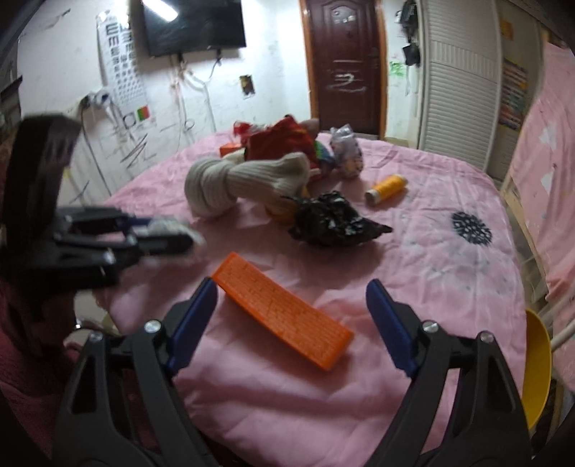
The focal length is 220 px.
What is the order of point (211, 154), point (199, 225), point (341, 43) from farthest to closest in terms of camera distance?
point (341, 43)
point (211, 154)
point (199, 225)

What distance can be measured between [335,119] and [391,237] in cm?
264.2

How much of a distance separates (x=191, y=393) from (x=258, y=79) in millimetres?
2265

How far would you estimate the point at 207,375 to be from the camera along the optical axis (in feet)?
0.323

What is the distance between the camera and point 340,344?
9.4cm

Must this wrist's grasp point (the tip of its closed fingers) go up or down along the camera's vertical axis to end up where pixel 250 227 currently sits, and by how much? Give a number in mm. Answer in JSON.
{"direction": "up", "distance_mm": 36}

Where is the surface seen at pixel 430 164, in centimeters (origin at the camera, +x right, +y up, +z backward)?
(19.6, 8.7, -25.8)

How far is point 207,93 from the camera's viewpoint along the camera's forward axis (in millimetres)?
1267

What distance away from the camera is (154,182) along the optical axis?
0.310 m

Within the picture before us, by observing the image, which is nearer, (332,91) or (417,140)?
(417,140)

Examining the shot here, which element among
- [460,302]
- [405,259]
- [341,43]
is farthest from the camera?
[341,43]

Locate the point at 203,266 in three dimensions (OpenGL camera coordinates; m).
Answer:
(-0.072, -0.033, -0.172)

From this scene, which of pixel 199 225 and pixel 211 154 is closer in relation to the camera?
pixel 199 225

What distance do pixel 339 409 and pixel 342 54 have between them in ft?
9.074

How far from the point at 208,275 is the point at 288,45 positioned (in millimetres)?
2744

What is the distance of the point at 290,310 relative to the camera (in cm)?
11.2

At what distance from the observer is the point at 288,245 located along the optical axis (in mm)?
183

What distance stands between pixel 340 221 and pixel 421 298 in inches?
3.18

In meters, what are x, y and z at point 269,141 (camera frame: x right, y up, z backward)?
(-0.022, 0.086, -0.213)

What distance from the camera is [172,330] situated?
0.068 m

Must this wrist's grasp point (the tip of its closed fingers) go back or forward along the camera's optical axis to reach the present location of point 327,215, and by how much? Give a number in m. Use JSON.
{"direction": "forward", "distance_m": 0.031}

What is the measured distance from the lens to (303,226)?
0.554ft

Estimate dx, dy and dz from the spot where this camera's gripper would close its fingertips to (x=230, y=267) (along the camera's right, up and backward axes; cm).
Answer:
(-4.0, 1.0, -0.8)

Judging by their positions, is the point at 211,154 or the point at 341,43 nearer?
the point at 211,154

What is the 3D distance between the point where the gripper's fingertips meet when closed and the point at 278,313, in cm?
2.1

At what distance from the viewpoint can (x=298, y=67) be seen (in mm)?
2083

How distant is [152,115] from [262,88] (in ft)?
4.243
